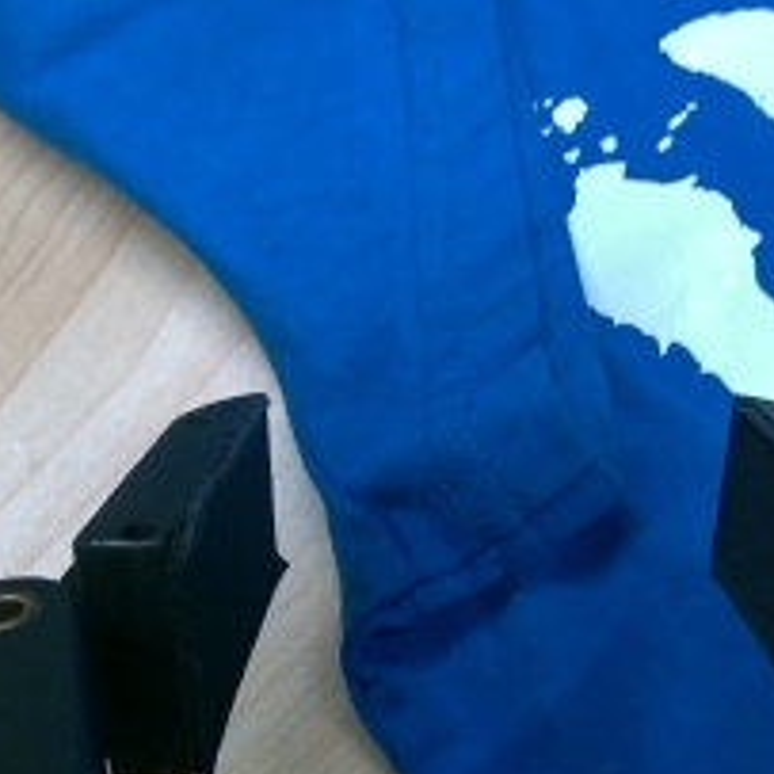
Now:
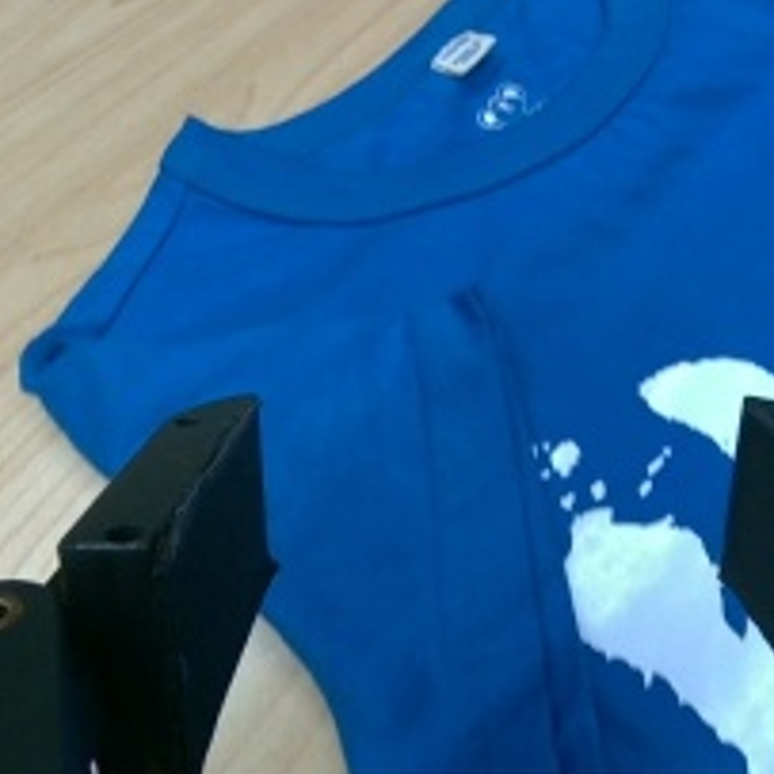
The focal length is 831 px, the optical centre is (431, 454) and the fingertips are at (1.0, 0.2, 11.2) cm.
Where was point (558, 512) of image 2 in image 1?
[561, 168]
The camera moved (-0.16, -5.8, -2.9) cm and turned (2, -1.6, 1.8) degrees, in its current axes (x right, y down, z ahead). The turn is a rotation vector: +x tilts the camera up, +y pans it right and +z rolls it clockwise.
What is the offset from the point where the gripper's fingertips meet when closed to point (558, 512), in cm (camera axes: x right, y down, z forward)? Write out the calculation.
Same point in image 1: (561, 168)
Lens distortion: small
Corrected for the turn = (561, 168) rotated by (-2, 1.6, -1.8) degrees = (575, 195)
Shift in y = 195 - 512 = -317 px
Pixels from centre = 195 - 454 = -259 px
Depth = (focal length * move down - pixels from centre * move ahead) / shift = (831 * (-5.8) - (-259) * (-2.9)) / (-317) = (-4819.8 - 751.1) / (-317) = -5570.9 / (-317) = 17.6 cm
Right of the camera = (x - centre x) * depth / focal length = (558 - 431) * 17.6 / 831 = 2.7 cm
Down from the camera = (y - centre y) * depth / focal length = (512 - 454) * 17.6 / 831 = 1.2 cm
From the fingertips = (right, down, depth) - fingertips = (2.7, 1.2, 17.6) - (1.0, 0.2, 11.2) = (1.7, 1.0, 6.4) cm
Between the fingers? no
